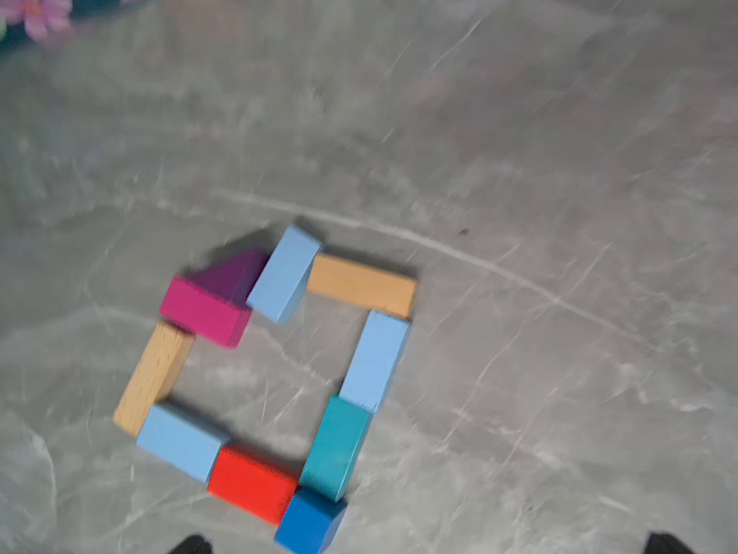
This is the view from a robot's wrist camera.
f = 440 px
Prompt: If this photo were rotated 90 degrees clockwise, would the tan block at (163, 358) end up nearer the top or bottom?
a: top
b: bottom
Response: a

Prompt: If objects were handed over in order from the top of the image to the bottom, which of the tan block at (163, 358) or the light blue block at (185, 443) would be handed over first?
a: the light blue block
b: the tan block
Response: b

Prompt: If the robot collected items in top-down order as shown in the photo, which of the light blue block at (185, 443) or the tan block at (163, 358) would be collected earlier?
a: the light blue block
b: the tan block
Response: b

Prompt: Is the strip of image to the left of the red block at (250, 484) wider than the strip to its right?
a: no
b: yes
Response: a

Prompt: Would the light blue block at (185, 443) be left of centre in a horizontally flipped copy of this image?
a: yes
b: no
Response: b

